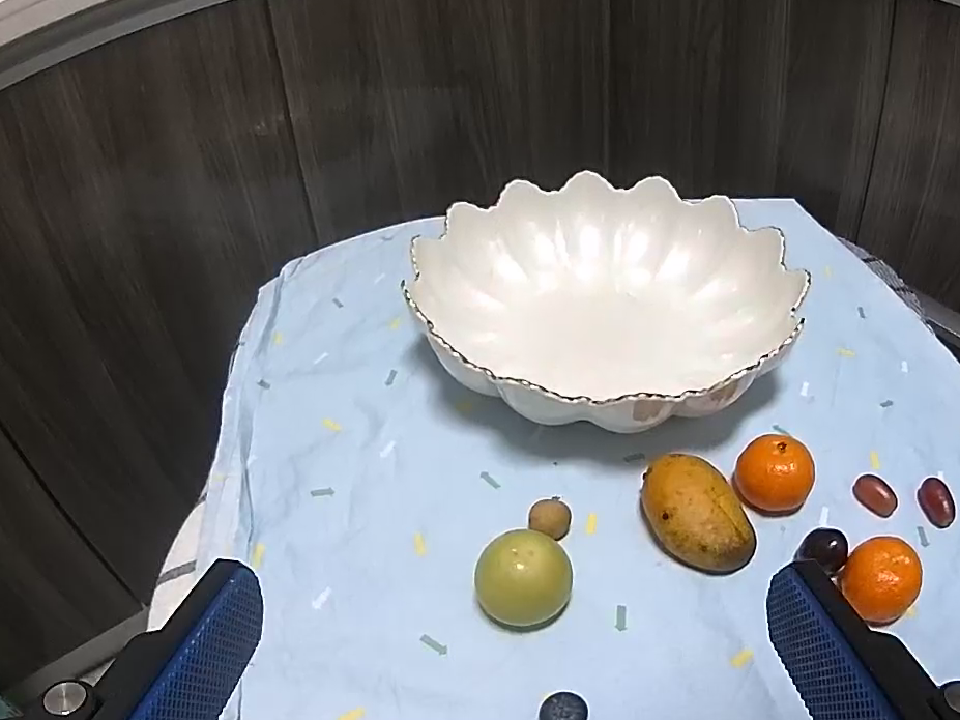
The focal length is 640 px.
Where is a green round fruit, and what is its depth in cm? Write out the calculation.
Pixel: (523, 579)
Endpoints: (474, 580), (573, 580)
Apparent span = 573 − 474 = 99 px
Actual span ≈ 4.7 cm
Depth = focal length × actual span ÷ apparent span = 640 × 4.7 ÷ 99 = 30.4 cm
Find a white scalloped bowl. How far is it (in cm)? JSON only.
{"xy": [606, 263], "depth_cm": 52.6}
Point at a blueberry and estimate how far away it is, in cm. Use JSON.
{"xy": [561, 714], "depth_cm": 25.4}
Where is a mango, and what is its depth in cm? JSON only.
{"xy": [696, 512], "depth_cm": 31.2}
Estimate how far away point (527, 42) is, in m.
0.680
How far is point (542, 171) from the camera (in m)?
0.804
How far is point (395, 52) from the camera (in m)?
0.585
